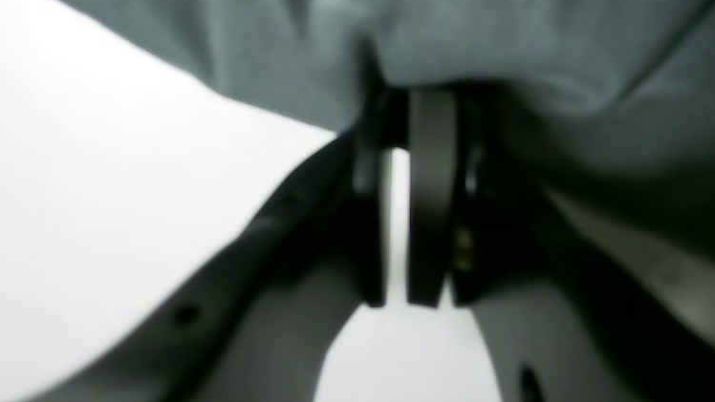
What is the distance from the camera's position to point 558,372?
0.068 m

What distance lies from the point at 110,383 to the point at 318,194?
40mm

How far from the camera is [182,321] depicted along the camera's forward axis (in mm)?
66

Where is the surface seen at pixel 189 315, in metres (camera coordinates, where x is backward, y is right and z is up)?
(-0.067, -0.020, -0.014)

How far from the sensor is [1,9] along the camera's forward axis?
118mm

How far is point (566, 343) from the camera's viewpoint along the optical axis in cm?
6.5

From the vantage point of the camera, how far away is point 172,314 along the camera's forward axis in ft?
0.217

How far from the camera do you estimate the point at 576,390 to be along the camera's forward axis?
0.206 ft

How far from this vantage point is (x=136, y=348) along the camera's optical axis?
6.2cm

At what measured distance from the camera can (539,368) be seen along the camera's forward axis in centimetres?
7.5

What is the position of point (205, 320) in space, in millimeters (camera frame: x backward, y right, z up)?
(-64, -17, -14)

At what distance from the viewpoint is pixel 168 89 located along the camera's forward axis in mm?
119

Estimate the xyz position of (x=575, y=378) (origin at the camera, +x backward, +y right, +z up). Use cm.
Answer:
(-6.2, 2.7, -2.1)
